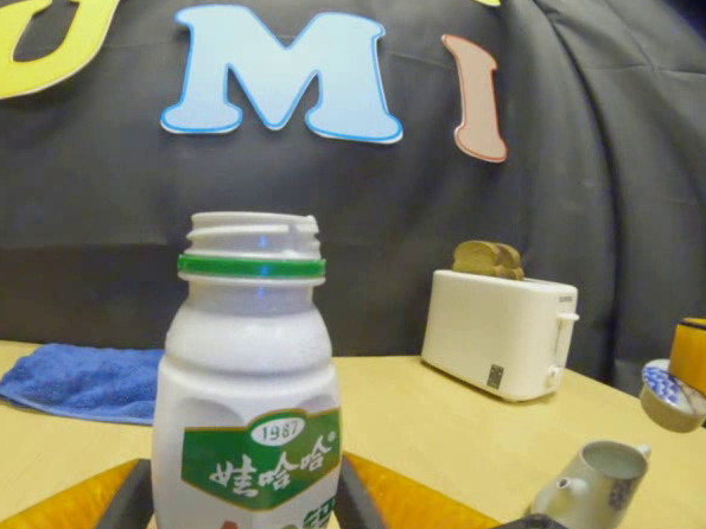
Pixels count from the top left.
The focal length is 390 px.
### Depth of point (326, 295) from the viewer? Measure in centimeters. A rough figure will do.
About 58 centimeters

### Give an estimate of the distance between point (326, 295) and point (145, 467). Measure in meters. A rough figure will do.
About 0.47 meters

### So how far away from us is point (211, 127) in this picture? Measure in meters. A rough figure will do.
About 0.51 meters

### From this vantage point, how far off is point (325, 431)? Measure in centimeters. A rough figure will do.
About 10 centimeters

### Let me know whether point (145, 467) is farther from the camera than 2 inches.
Yes

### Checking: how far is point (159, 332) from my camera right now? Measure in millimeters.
About 503 millimeters

